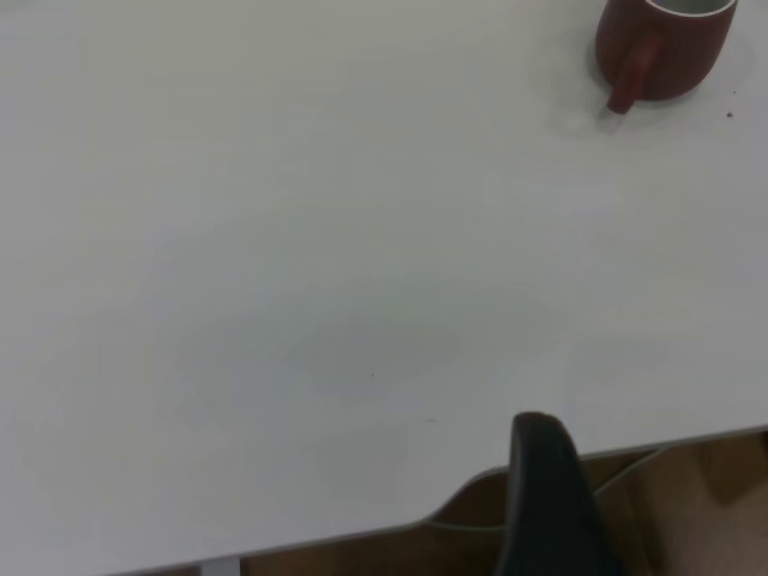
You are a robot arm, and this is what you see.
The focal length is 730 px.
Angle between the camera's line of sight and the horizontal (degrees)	64
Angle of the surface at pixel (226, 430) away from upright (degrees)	90
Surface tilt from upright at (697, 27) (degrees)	9
